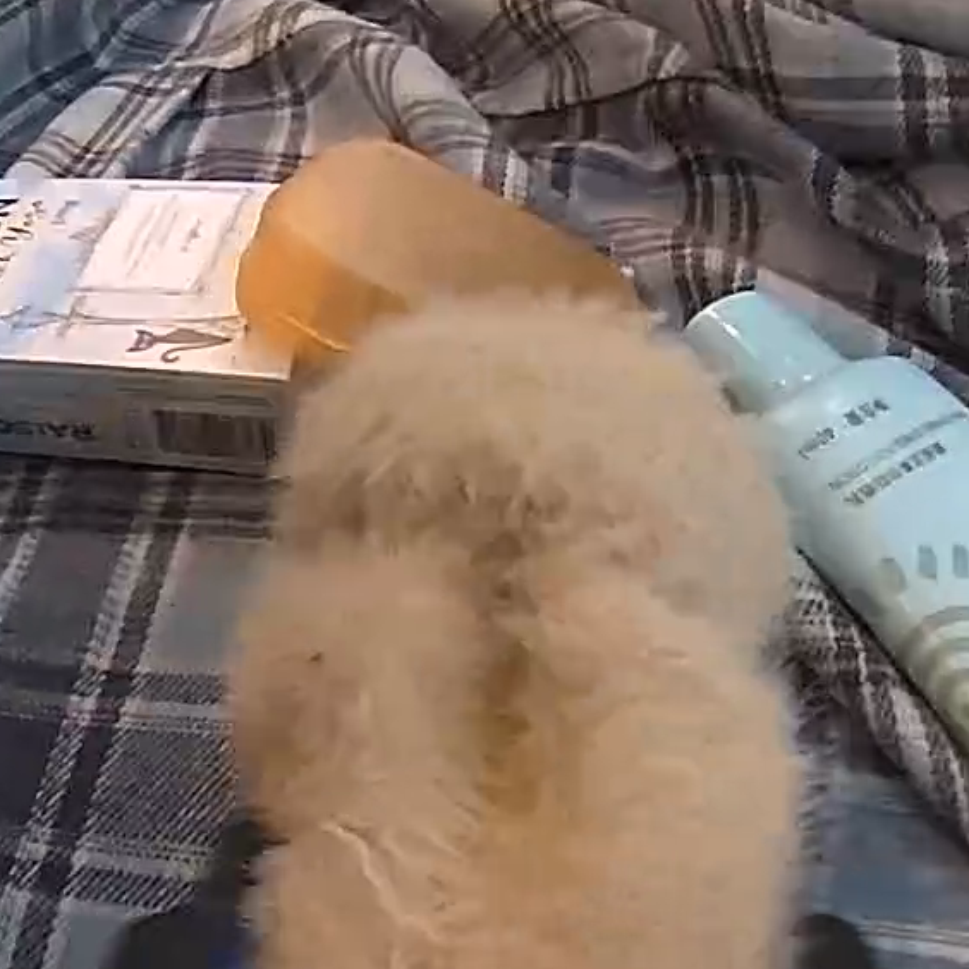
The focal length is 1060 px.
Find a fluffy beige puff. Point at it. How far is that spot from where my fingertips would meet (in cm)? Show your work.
Where the fingertips would meet: pixel (483, 846), depth ≈ 12.9 cm
Fluffy beige puff: pixel (516, 756), depth ≈ 9.7 cm
Ahead = object depth - fingertip depth = 9.7 - 12.9 = -3.2 cm
Right of the fingertips ≈ 0.3 cm
Down from the fingertips ≈ -1.8 cm
Total distance = sqrt(ahead^2 + right^2 + down^2) = sqrt((-3.2)^2 + 0.3^2 + (-1.8)^2) = 3.7 cm
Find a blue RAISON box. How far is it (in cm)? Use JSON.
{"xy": [76, 306], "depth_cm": 15.4}
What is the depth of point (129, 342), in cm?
14.9
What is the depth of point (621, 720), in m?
0.10
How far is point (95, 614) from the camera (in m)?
0.14
